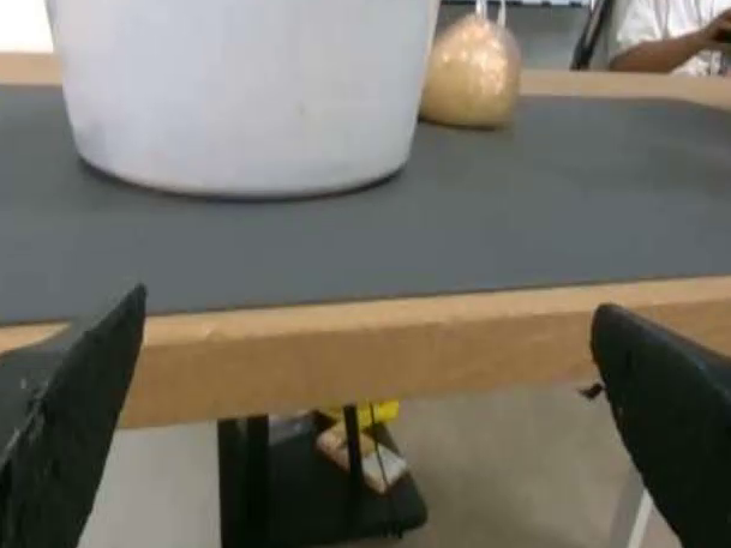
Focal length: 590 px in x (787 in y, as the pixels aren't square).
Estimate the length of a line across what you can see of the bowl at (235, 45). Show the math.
Real span ≈ 18.5 cm
Opposite edges: (50, 28), (427, 63)
Span in the image = √((427 − 50)² + (63 − 28)²) = 379 px
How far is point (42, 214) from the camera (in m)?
0.262
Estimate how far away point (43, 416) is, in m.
0.087
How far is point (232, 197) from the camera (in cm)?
28.2
